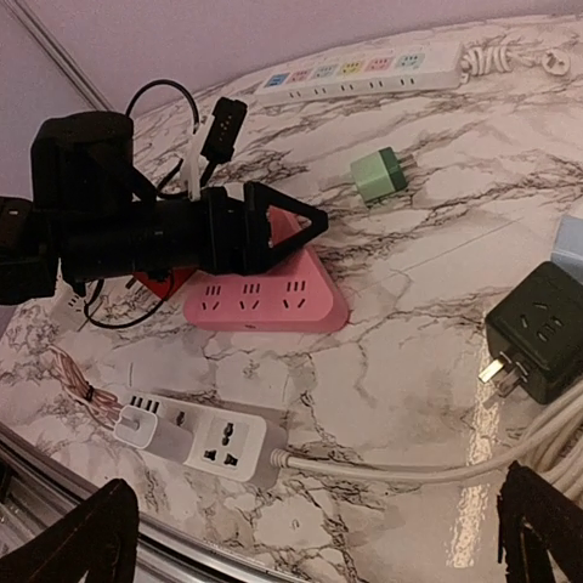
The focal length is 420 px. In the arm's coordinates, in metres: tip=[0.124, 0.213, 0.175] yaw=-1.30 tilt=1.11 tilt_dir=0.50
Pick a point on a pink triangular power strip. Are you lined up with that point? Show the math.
Pink triangular power strip: at (295, 298)
Going straight down, the gripper lands at: (430, 520)
Offset right in the picture ~ -0.077 m
Offset up in the picture ~ 0.169 m
Picture right, in the arm's axes = (cos(yaw), sin(yaw)) = (cos(-1.30), sin(-1.30)) = (0.267, -0.964)
Picture up, in the arm's axes = (-sin(yaw), cos(yaw)) = (0.964, 0.267)
Move = offset right * picture right + offset up * picture up = -0.077 * (0.267, -0.964) + 0.169 * (0.964, 0.267) = (0.142, 0.119) m
Goal = tip + move = (0.124, 0.213) + (0.142, 0.119) = (0.266, 0.332) m
Distance to move = sqrt(0.142**2 + 0.119**2) = 0.185 m
Lined up (within 0.02 m)? 0.185 >= 0.02, so no
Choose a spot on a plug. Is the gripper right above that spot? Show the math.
Plug: at (545, 328)
Going straight down, the gripper lands at: (430, 520)
Offset right in the picture ~ 0.086 m
Offset up in the picture ~ 0.086 m
Picture right, in the arm's axes = (cos(yaw), sin(yaw)) = (cos(-1.30), sin(-1.30)) = (0.267, -0.964)
Picture up, in the arm's axes = (-sin(yaw), cos(yaw)) = (0.964, 0.267)
Move = offset right * picture right + offset up * picture up = 0.086 * (0.267, -0.964) + 0.086 * (0.964, 0.267) = (0.106, -0.060) m
Goal = tip + move = (0.124, 0.213) + (0.106, -0.060) = (0.230, 0.153) m
Distance to move = sqrt(0.106**2 + (-0.060)**2) = 0.122 m
Lined up (within 0.02 m)? 0.122 >= 0.02, so no
